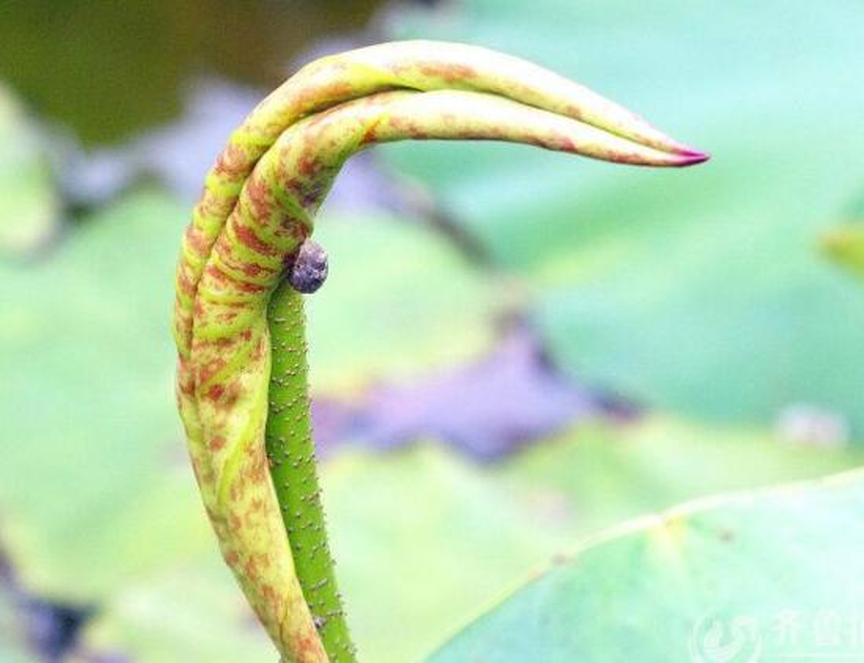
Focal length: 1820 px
(1) Grasp planning: width of the green stem in cm?
Solution: 1.0 cm
(2) Grasp planning: width of the dark snail shell in cm?
Solution: 0.7 cm
(3) Please tell me how long the dark snail shell is. Measure in cm.
Solution: 1.1 cm
